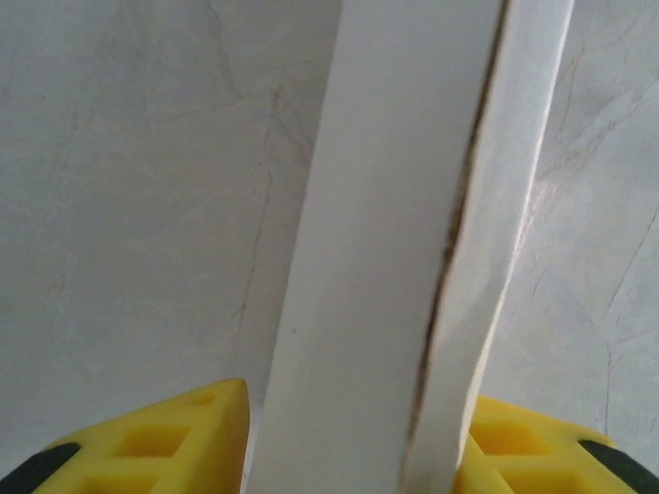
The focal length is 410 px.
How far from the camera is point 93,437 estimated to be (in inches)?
2.56

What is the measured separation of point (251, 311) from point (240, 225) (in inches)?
1.53

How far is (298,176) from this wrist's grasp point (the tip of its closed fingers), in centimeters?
11.2

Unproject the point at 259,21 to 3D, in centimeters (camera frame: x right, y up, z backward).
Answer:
(-2.8, 10.0, -17.6)

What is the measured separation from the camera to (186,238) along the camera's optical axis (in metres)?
0.180

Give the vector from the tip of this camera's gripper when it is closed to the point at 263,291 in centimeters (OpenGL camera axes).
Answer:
(-2.8, 1.5, -9.1)

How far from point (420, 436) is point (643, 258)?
203mm

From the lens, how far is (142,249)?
0.587 ft

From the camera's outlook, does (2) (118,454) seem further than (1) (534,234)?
No

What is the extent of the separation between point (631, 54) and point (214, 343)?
0.771ft

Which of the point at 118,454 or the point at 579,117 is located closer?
the point at 118,454

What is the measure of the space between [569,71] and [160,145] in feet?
0.623

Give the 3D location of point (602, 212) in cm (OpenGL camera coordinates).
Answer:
(13.3, 1.7, -19.1)

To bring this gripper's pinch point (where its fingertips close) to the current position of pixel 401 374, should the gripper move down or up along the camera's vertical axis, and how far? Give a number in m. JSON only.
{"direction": "up", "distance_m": 0.019}

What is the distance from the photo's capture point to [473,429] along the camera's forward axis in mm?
69

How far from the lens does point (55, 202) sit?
0.576 ft

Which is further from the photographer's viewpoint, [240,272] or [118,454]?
[240,272]

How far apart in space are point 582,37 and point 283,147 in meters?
0.147

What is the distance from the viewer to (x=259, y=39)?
0.177 metres

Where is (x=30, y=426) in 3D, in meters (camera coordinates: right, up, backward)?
(-0.132, -0.081, -0.181)

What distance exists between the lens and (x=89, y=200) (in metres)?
0.176

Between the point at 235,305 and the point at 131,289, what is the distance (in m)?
0.047

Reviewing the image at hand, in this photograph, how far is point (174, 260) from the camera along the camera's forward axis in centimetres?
18.0

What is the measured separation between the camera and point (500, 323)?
0.191m

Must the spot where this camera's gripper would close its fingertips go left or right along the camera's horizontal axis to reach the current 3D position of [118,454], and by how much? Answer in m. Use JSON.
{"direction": "left", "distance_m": 0.034}
